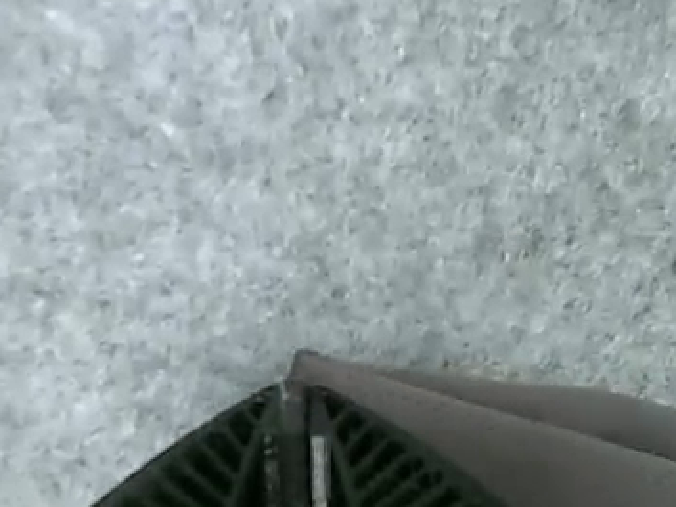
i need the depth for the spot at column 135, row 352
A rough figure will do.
12 cm.
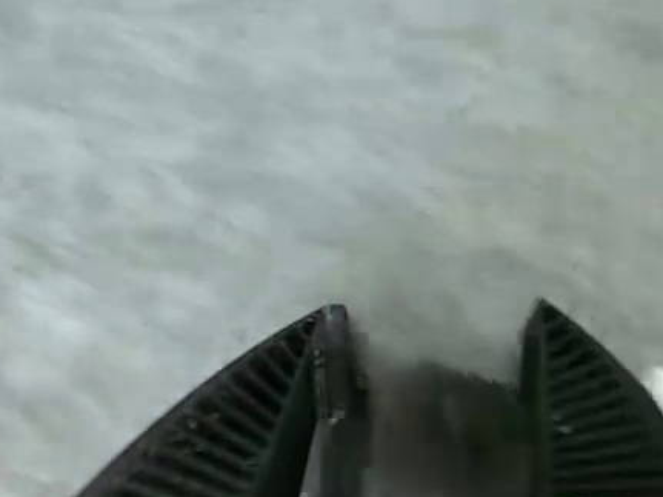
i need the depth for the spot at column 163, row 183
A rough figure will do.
13 cm.
